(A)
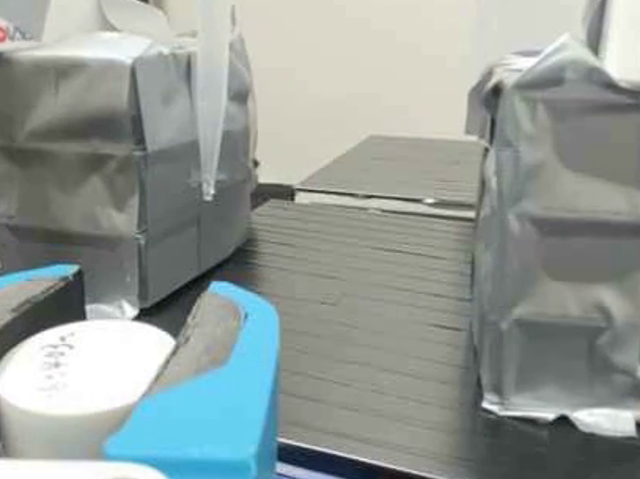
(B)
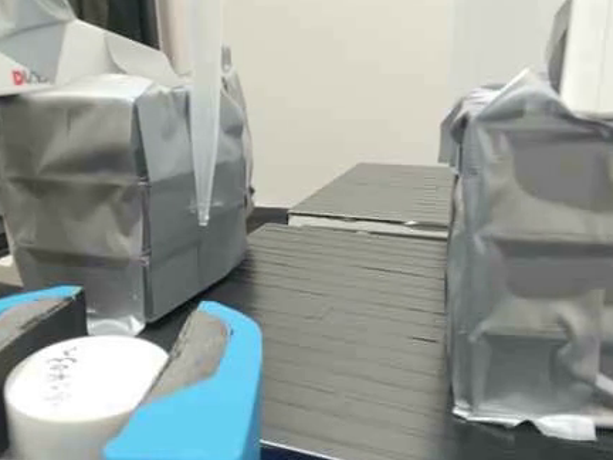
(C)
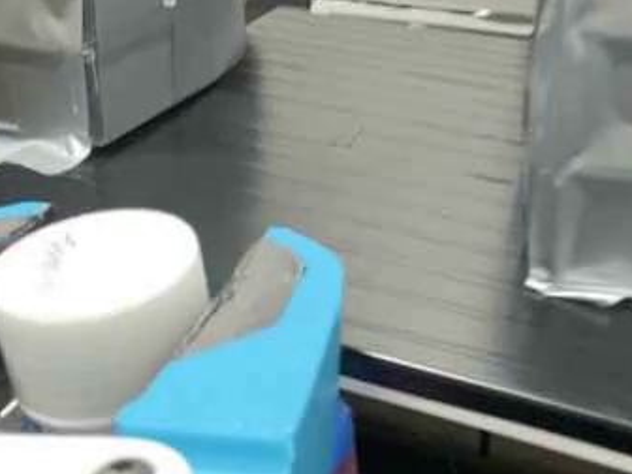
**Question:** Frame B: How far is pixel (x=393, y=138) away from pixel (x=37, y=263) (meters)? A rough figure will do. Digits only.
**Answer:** 0.83

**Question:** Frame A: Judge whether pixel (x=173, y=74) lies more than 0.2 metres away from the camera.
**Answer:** Yes.

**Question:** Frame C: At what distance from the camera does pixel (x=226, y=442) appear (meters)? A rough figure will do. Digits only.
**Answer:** 0.08

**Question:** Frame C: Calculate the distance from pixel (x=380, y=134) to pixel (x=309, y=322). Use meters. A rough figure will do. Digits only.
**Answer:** 0.21

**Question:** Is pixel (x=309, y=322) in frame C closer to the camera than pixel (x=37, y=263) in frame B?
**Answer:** Yes.

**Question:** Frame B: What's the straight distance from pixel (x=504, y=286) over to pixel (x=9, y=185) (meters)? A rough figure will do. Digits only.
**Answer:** 0.25

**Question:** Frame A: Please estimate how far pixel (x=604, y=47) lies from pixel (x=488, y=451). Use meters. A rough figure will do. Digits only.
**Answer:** 0.13

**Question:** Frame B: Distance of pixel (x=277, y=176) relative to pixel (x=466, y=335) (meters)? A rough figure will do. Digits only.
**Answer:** 0.99

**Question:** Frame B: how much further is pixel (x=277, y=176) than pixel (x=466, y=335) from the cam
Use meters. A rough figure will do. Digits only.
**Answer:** 0.97

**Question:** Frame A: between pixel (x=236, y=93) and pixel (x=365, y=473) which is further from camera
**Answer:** pixel (x=236, y=93)

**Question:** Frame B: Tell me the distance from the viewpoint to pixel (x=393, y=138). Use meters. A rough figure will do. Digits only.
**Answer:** 1.08

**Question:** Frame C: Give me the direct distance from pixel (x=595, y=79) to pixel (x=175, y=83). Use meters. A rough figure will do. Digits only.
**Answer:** 0.18

